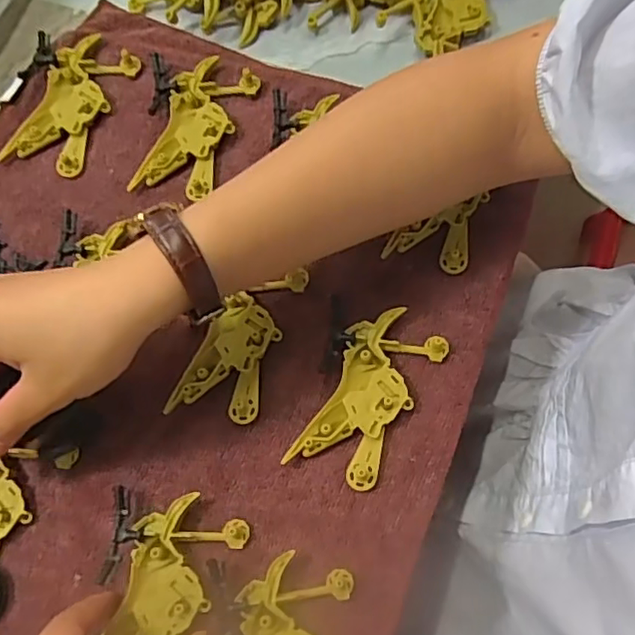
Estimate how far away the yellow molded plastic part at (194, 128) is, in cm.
38.4
